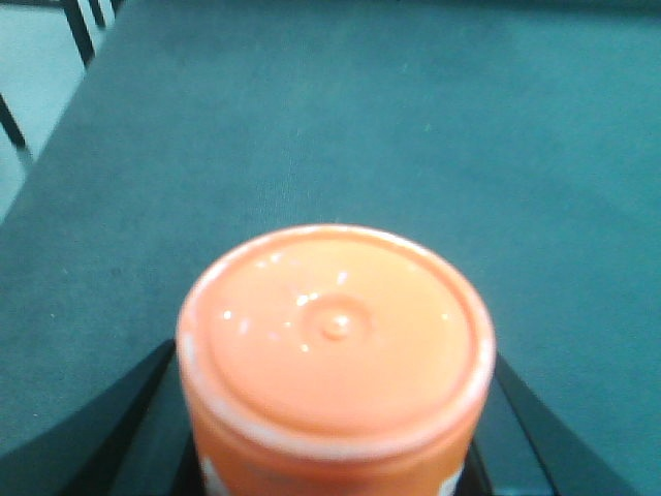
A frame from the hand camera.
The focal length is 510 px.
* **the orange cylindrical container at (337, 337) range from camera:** 78mm
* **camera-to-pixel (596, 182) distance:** 535mm
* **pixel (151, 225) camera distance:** 489mm
